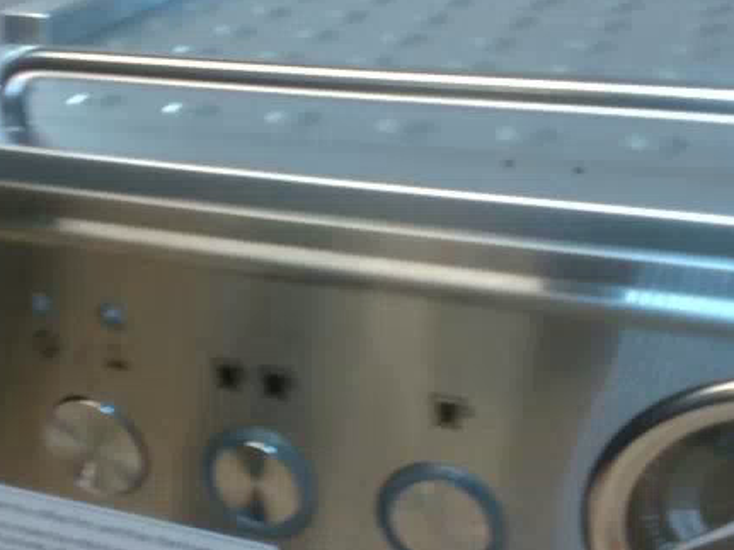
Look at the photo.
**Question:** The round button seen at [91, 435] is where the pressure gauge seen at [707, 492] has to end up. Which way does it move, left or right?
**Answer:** left

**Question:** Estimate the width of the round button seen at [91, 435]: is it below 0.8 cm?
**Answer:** no

